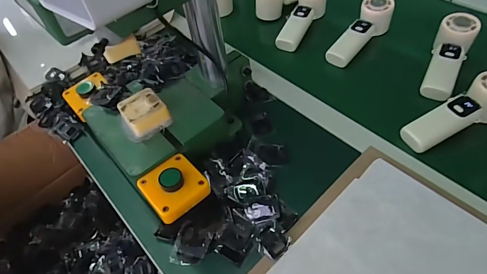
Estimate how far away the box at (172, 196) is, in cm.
40.9
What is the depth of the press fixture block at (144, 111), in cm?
45.2
